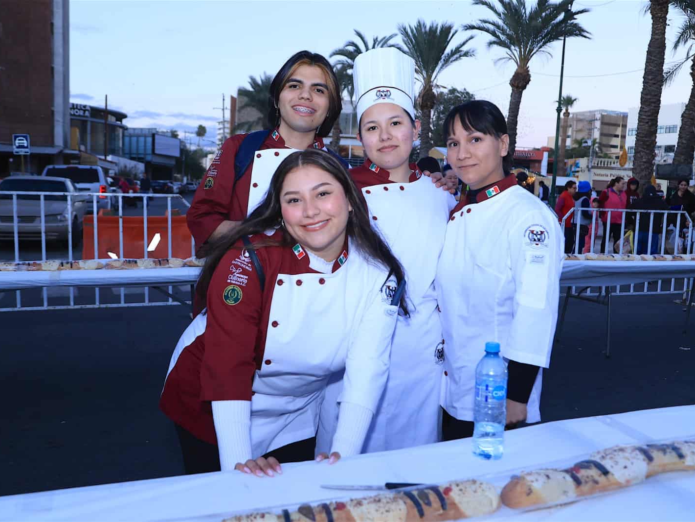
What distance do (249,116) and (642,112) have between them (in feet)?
175

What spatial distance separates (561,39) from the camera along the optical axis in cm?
2480

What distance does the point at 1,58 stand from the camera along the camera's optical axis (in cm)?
3672

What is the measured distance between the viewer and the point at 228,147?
2.65 meters

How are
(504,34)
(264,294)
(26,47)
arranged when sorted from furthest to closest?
1. (26,47)
2. (504,34)
3. (264,294)

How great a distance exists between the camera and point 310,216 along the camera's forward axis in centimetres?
192

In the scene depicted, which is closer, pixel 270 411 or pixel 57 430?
pixel 270 411

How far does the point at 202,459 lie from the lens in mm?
2073

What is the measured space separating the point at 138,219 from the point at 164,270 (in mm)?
3452

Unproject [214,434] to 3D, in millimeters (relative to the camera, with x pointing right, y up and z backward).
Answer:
(-434, -567, -2038)

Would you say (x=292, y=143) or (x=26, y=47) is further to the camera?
(x=26, y=47)

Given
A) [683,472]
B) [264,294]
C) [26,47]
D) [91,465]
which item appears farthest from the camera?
[26,47]

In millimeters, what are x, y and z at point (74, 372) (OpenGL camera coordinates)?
(-2193, -894, -5002)

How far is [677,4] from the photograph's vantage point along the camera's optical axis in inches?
694

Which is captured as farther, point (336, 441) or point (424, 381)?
point (424, 381)

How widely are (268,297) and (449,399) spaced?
3.13 feet

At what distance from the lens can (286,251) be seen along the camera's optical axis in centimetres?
196

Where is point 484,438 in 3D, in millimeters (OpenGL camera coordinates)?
(372, -480, -1688)

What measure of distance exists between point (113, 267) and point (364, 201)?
278 cm

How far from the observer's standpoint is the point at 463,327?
2.37 m

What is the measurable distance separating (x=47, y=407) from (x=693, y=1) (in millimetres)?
18329

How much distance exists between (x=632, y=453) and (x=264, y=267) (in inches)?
43.9

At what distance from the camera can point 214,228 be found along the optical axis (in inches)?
104
